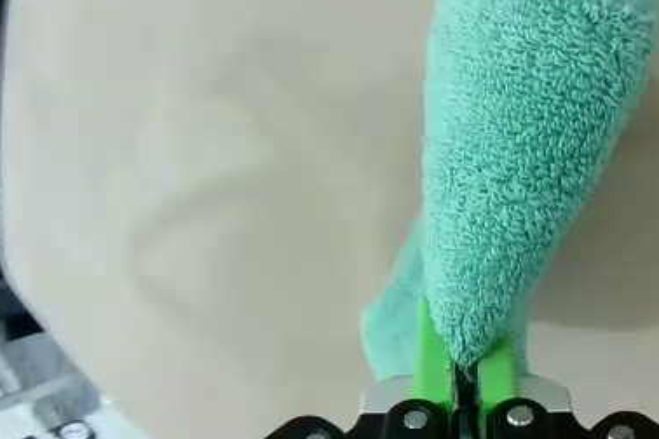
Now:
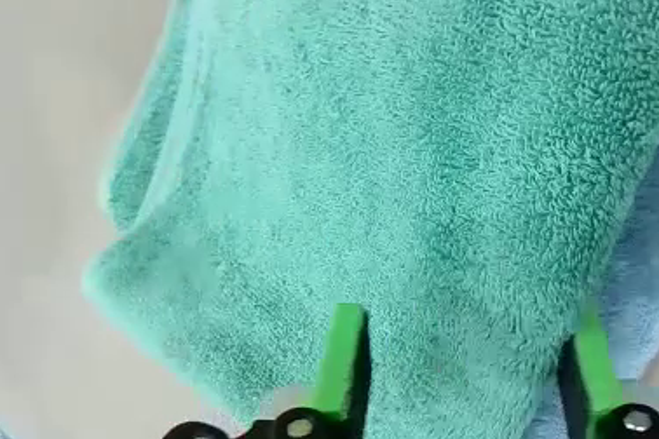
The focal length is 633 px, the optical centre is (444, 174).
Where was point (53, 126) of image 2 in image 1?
[608, 349]
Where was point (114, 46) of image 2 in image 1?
out of view
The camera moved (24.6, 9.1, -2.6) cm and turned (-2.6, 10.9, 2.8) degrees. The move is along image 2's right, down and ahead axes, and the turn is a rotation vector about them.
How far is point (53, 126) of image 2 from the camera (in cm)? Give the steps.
Match in image 1: (608, 349)
Lens distortion: too large to triangulate
Depth by eye: about 31.0 cm
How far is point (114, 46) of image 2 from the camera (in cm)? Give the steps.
Match in image 1: out of view, so can't triangulate
Depth by eye: about 28.1 cm
